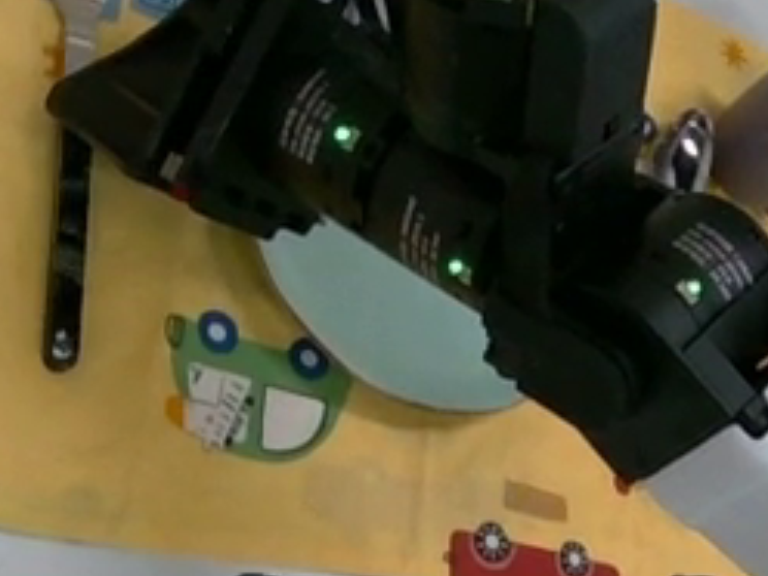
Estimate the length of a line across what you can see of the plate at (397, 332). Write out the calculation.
Actual span: about 13.5 cm
Edge pixels: (261, 246), (509, 404)
Span in the image = sqrt((509 - 261)^2 + (404 - 246)^2) = 294 px
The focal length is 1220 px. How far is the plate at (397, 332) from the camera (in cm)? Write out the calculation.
Distance from the camera = focal length * actual span / span in the image = 1220 * 13.5 / 294 = 56.0 cm
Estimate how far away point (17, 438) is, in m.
0.453
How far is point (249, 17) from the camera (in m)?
0.405
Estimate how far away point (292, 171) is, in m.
0.411
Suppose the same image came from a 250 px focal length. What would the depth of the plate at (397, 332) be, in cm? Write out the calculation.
Distance from the camera = focal length * actual span / span in the image = 250 * 13.5 / 294 = 11.5 cm
